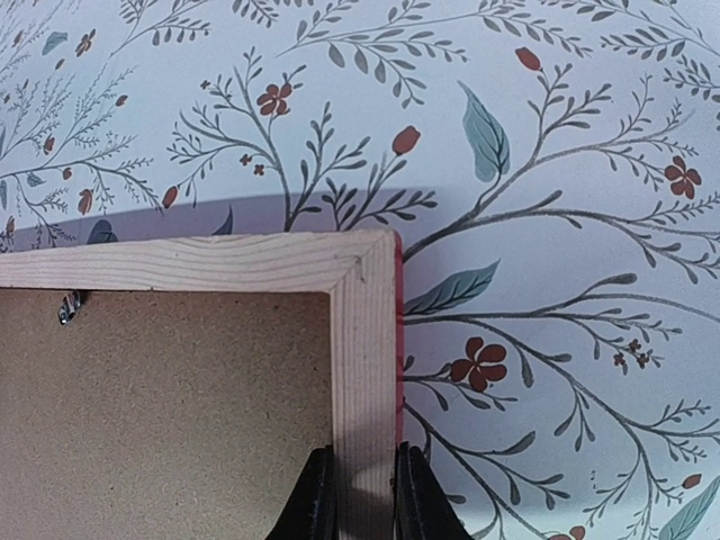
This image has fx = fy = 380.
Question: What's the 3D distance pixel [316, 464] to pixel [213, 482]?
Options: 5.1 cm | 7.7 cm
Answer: 5.1 cm

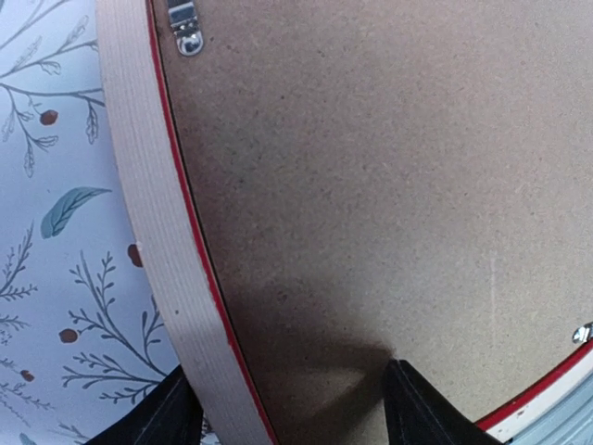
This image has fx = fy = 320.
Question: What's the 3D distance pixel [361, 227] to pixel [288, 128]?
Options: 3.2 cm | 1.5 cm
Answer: 3.2 cm

